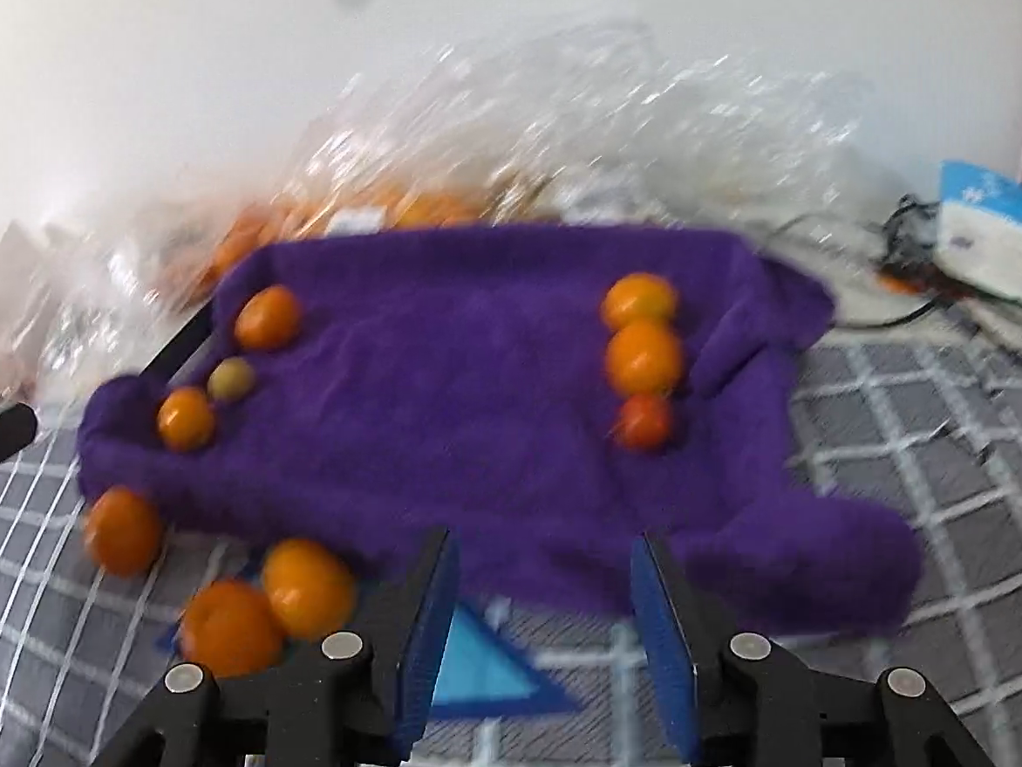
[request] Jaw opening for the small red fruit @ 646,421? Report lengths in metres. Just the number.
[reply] 0.022
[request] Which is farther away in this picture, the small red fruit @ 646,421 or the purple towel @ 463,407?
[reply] purple towel
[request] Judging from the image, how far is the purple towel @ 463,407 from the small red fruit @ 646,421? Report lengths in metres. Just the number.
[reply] 0.085
